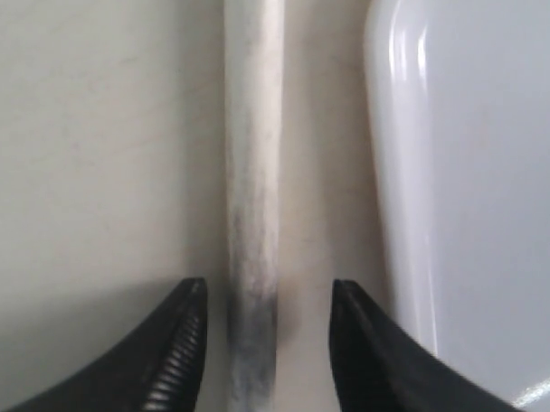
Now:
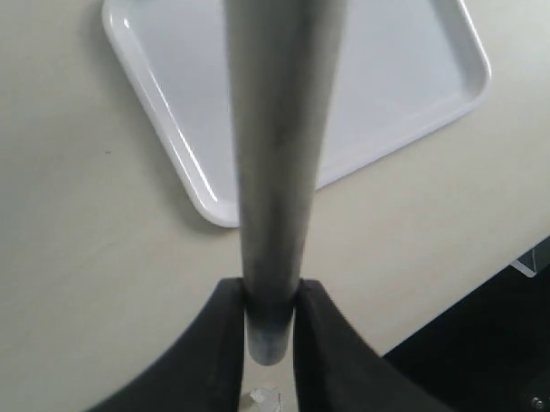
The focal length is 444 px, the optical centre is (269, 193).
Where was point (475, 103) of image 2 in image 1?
out of view
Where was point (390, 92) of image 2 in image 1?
out of view
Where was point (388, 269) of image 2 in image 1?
out of view
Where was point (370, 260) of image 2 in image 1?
out of view
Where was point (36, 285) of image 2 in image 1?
out of view
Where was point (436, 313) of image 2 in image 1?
out of view
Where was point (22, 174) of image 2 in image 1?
[42, 350]
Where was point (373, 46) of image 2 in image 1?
out of view
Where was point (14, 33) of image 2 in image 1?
out of view
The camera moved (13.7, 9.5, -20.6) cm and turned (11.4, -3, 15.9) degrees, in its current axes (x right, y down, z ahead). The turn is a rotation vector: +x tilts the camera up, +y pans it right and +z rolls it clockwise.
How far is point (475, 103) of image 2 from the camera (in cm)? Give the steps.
In image 1: out of view, so can't triangulate
Estimated depth ~ 36.4 cm
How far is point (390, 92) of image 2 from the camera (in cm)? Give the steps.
In image 1: out of view, so can't triangulate
Estimated depth ~ 35.7 cm
